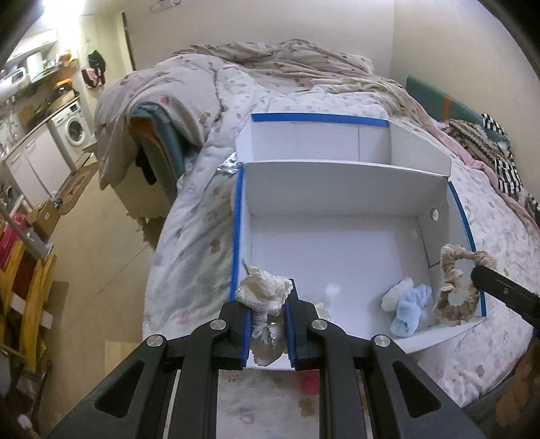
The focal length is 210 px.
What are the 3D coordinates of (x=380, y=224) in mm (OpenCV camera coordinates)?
(207, -11, 341)

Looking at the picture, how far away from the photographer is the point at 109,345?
0.516 meters

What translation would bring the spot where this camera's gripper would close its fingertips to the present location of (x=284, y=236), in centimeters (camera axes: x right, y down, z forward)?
(2.8, -2.4, 20.8)

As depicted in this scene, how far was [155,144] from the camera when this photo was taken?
417 mm

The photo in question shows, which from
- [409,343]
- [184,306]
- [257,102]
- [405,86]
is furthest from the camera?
[405,86]

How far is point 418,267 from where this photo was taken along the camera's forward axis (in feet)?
0.976

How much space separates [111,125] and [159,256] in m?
0.505

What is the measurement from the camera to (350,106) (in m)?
0.750

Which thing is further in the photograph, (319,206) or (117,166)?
(117,166)

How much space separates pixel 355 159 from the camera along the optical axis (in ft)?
1.475

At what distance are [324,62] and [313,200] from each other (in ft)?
4.125

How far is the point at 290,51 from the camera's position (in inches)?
39.29

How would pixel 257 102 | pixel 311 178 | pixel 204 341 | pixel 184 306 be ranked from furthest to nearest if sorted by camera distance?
pixel 257 102
pixel 184 306
pixel 311 178
pixel 204 341

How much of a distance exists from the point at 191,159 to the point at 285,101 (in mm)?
500

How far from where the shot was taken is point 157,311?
0.293 meters

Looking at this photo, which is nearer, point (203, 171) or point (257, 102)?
point (203, 171)

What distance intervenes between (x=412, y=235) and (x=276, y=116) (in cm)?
38.3

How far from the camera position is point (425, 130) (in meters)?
0.735

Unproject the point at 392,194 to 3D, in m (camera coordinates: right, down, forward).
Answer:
(0.202, -0.057, 0.291)

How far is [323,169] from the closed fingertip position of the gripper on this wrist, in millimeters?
183

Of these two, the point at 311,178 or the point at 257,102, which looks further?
the point at 257,102

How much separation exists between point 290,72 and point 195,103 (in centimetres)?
93.3

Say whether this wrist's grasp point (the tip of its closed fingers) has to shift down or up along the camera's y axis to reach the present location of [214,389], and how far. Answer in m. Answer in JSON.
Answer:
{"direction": "down", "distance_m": 0.017}

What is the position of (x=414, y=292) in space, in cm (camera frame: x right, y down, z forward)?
(21.6, 9.3, 24.0)

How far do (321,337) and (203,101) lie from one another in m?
0.657

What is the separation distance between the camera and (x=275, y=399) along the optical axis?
20.9 centimetres

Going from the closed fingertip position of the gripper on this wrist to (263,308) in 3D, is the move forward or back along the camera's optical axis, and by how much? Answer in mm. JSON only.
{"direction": "back", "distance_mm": 39}
